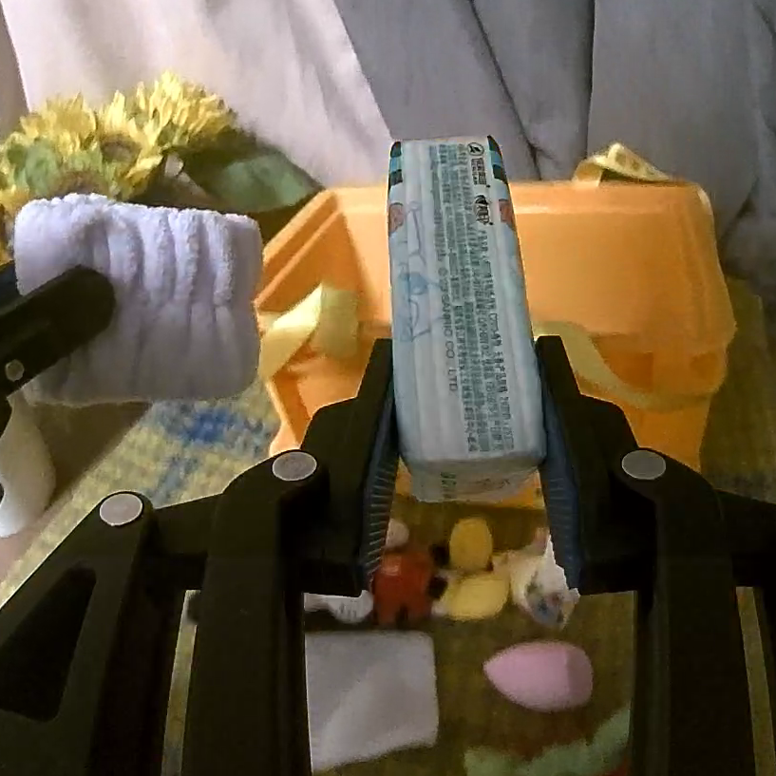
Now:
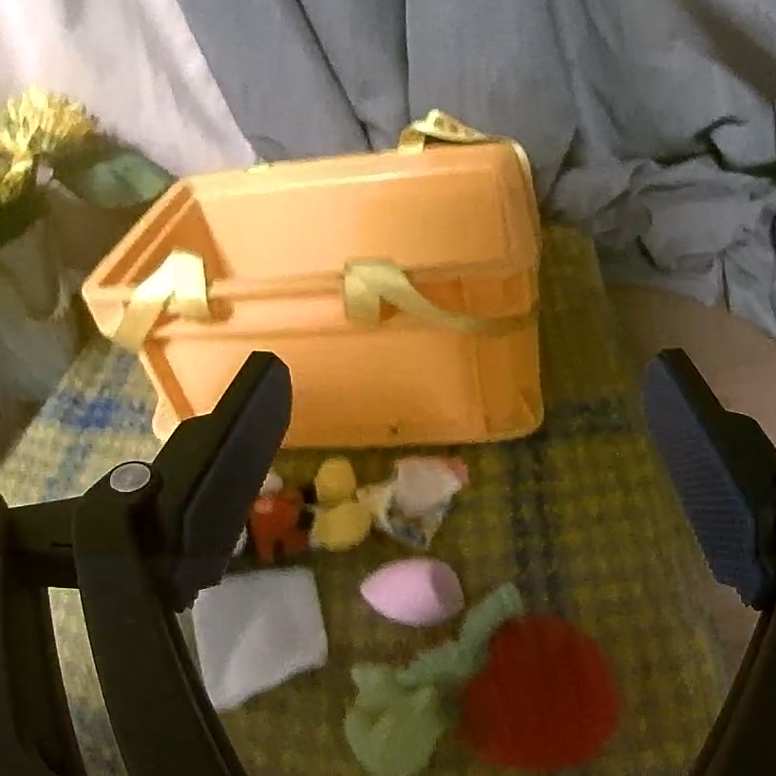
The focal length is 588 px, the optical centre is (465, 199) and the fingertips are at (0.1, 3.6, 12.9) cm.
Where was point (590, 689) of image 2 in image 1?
out of view
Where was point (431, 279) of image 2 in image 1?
[619, 349]
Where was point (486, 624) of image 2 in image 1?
[625, 728]
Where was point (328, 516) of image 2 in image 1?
[461, 584]
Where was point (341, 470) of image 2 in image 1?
[477, 531]
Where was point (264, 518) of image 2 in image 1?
[390, 580]
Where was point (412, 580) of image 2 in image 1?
[543, 664]
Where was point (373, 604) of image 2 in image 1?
[496, 684]
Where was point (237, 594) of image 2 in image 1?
[348, 653]
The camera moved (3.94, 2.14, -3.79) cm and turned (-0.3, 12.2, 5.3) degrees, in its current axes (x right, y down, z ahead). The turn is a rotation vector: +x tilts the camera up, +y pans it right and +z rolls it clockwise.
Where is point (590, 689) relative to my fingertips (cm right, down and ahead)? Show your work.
Match in image 1: out of view, so can't triangulate
Estimated depth ≈ 17.2 cm
Right of the camera ≈ 5.1 cm
Down from the camera ≈ 19.9 cm
Offset = (right, down, depth) − fingertips = (5.1, 19.9, 17.2) − (0.1, 3.6, 12.9) = (5.0, 16.3, 4.3) cm
Is that point where the fingertips would close? no
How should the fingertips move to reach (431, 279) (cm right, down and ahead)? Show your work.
Match in image 1: (619, 349)
Lens distortion: too large to triangulate
Estimated depth ≈ 30.5 cm
Right of the camera = (x − centre x) × depth / focal length = (431 − 465) × 30.5 / 588 = -1.8 cm
Down from the camera = (y − centre y) × depth / focal length = (279 − 199) × 30.5 / 588 = 4.1 cm
Offset = (right, down, depth) − fingertips = (-1.8, 4.1, 30.5) − (0.1, 3.6, 12.9) = (-1.9, 0.5, 17.6) cm
Is that point where the fingertips would close? no
